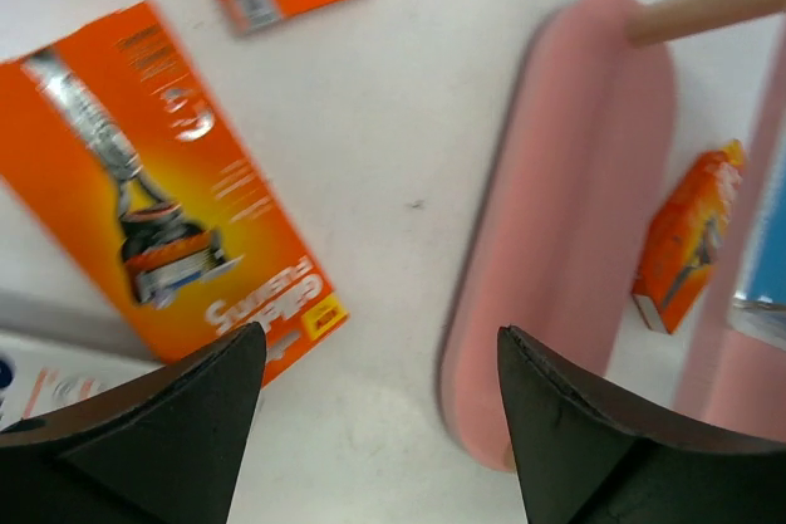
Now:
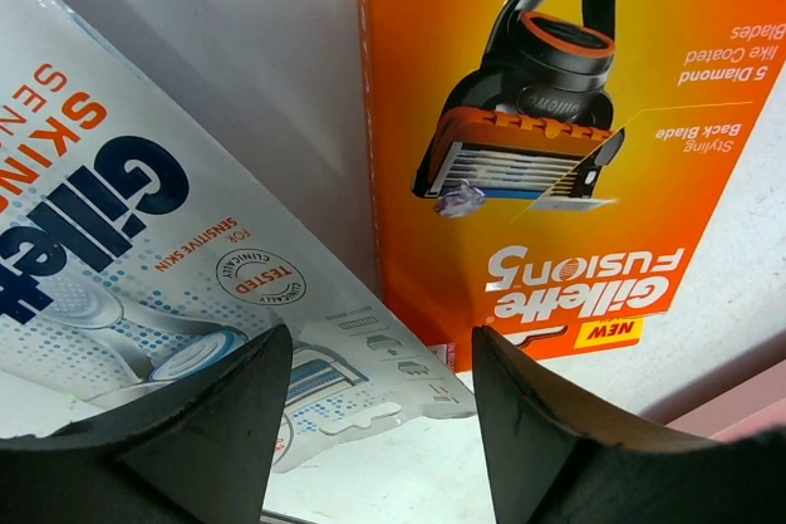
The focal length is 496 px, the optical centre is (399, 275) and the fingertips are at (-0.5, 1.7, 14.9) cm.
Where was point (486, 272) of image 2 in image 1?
[210, 324]
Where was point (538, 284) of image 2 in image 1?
[246, 315]
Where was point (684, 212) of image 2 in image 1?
[283, 241]
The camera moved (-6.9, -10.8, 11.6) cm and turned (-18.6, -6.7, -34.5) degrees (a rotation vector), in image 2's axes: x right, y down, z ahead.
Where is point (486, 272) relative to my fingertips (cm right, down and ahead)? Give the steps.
In image 1: (210, 324)
Lens distortion: small
Without the rotation = (210, 324) rotated by (18.6, 6.7, 34.5) degrees = (316, 69)
Shift in y = 69 - 272 = -203 px
Pixels from centre = 69 - 275 = -206 px
Depth = (focal length × move down - pixels from centre × move ahead) / shift = (496 × (-10.8) - (-206) × 11.6) / (-203) = (-5356.8 - (-2389.6)) / (-203) = -2967.2 / (-203) = 14.6 cm
Right of the camera = (x - centre x) × depth / focal length = (486 - 399) × 14.6 / 496 = 2.6 cm
Down from the camera = (y - centre y) × depth / focal length = (272 - 275) × 14.6 / 496 = -0.1 cm
From the fingertips = (right, down, depth) - fingertips = (2.6, -0.1, 14.6) - (-0.5, 1.7, 14.9) = (3.1, -1.8, -0.3) cm
Would the fingertips close on that exact spot? maybe
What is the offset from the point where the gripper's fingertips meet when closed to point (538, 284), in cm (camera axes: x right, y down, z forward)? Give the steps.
In image 1: (246, 315)
Lens distortion: small
Without the rotation = (246, 315) rotated by (18.6, 6.7, 34.5) degrees = (351, 82)
Shift in y = 82 - 284 = -202 px
Pixels from centre = 82 - 275 = -193 px
Depth = (focal length × move down - pixels from centre × move ahead) / shift = (496 × (-10.8) - (-193) × 11.6) / (-202) = (-5356.8 - (-2238.8)) / (-202) = -3118 / (-202) = 15.4 cm
Right of the camera = (x - centre x) × depth / focal length = (538 - 399) × 15.4 / 496 = 4.3 cm
Down from the camera = (y - centre y) × depth / focal length = (284 - 275) × 15.4 / 496 = 0.3 cm
From the fingertips = (right, down, depth) - fingertips = (4.3, 0.3, 15.4) - (-0.5, 1.7, 14.9) = (4.8, -1.4, 0.5) cm
Would the fingertips close on that exact spot? maybe
